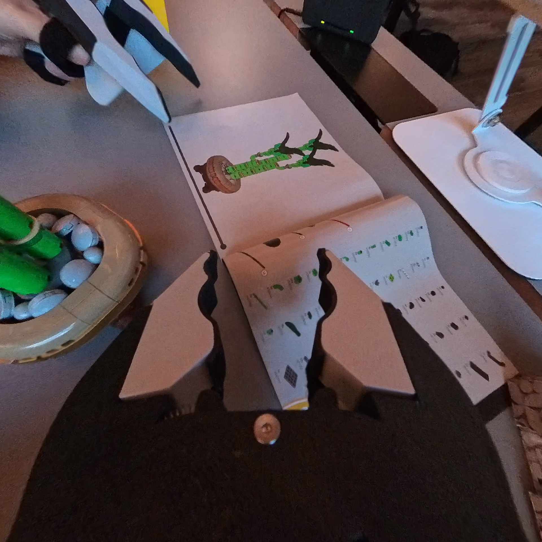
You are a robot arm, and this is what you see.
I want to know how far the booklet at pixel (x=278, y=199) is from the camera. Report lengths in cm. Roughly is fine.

22cm

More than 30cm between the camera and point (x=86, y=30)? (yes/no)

no

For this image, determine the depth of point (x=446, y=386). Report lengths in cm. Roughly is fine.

6cm

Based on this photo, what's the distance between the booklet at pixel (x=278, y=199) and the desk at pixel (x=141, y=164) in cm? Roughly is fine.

14cm

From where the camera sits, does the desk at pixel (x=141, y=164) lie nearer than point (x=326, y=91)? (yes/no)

yes

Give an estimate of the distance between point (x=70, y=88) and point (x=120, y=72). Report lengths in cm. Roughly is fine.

15cm

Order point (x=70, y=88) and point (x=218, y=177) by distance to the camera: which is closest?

point (x=218, y=177)

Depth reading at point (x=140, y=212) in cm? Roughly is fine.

21cm

